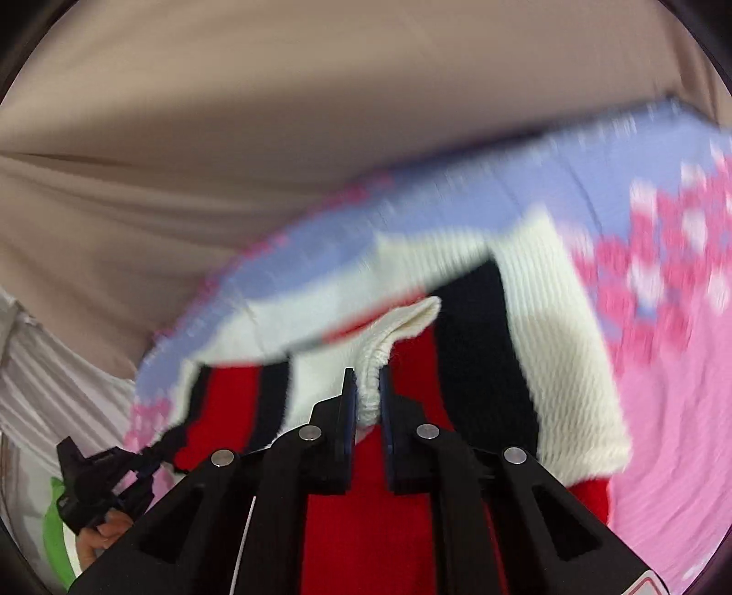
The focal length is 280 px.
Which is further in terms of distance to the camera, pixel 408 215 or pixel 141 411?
pixel 141 411

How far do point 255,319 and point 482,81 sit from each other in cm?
36.2

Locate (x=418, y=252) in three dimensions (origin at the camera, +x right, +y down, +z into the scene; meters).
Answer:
(0.044, -0.048, 0.235)

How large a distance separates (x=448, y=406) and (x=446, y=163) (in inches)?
11.73

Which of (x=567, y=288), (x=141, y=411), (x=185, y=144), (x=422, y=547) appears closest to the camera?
(x=422, y=547)

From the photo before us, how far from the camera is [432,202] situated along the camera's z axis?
0.29m

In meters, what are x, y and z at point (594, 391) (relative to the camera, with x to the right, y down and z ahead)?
(0.120, 0.043, 0.110)

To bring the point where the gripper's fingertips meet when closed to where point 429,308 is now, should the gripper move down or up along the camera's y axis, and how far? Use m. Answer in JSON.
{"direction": "up", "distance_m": 0.037}

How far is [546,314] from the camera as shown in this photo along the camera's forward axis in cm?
15.3

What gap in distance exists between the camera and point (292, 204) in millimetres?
405

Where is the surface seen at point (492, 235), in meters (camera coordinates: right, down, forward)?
(0.098, -0.057, 0.201)

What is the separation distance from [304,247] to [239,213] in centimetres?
12.7

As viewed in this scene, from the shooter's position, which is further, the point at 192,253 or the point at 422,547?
the point at 192,253

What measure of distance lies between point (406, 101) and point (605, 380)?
28.2 centimetres

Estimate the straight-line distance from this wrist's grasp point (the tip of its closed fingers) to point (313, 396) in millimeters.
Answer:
114

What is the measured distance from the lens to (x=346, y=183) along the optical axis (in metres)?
0.38

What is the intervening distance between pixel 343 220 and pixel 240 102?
20.7 centimetres

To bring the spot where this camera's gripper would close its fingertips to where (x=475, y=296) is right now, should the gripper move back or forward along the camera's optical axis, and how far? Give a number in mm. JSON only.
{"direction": "forward", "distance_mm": 59}

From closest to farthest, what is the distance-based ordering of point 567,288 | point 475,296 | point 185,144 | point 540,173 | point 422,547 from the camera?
point 422,547
point 567,288
point 475,296
point 540,173
point 185,144

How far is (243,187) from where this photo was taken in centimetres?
35.0

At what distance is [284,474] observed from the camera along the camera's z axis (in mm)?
61

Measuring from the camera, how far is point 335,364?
0.763 ft

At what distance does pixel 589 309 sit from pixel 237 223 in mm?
471

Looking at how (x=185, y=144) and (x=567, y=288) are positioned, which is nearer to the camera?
(x=567, y=288)

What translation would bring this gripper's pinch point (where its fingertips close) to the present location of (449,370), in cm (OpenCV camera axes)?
(5.2, 0.3, 4.7)

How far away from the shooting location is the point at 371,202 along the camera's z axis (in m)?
0.36

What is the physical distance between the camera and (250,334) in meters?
0.32
